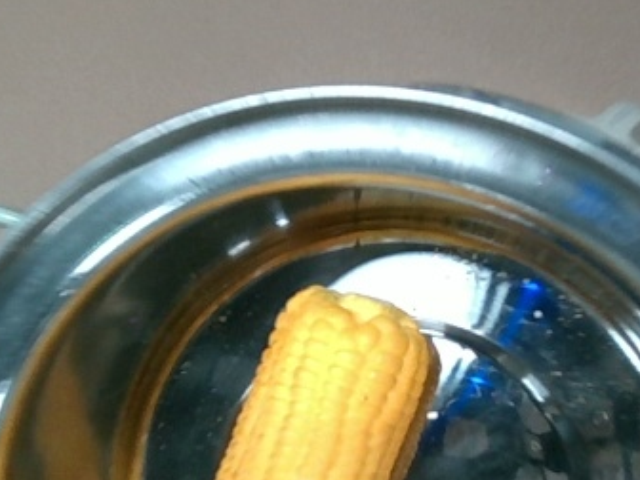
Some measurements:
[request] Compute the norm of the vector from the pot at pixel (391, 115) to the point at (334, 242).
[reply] 6.2 cm
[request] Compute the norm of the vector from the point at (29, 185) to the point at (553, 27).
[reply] 23.8 cm
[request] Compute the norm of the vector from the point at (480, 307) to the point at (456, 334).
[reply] 1.2 cm
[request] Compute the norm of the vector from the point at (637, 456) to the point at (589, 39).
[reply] 16.4 cm
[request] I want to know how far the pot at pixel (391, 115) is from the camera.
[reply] I'd estimate 16.8 cm.
